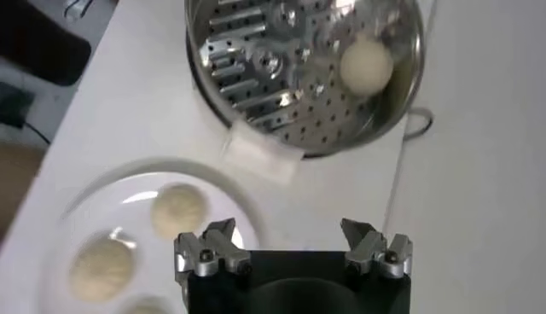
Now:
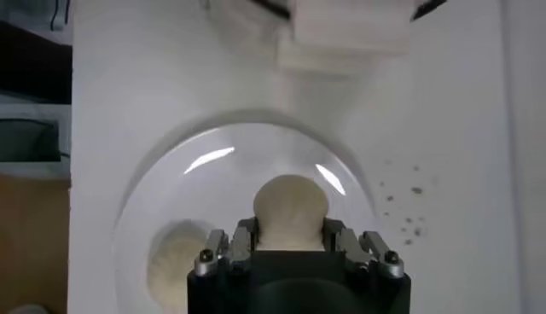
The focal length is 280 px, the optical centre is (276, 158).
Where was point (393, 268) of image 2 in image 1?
on the gripper
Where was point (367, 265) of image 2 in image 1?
on the gripper
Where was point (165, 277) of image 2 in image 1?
[82, 272]
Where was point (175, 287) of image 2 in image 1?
[87, 282]
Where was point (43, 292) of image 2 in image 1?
out of view
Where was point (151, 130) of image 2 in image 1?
[118, 154]
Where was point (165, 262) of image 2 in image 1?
[88, 260]
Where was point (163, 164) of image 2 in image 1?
[117, 184]
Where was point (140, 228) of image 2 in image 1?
[79, 227]
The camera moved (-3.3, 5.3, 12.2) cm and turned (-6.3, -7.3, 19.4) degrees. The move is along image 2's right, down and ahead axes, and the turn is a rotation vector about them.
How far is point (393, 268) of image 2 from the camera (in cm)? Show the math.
Same point in image 1: it moves with the camera, so can't triangulate
Depth: about 14.3 cm
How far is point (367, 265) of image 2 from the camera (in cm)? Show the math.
Same point in image 1: it moves with the camera, so can't triangulate
Depth: about 14.5 cm
